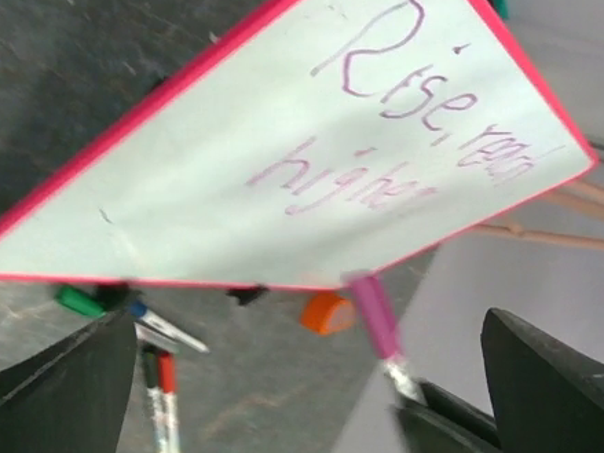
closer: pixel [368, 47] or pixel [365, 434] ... pixel [368, 47]
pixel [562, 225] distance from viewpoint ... 36 inches
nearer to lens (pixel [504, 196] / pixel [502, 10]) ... pixel [504, 196]
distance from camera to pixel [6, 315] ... 15 inches
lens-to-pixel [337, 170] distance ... 14 inches
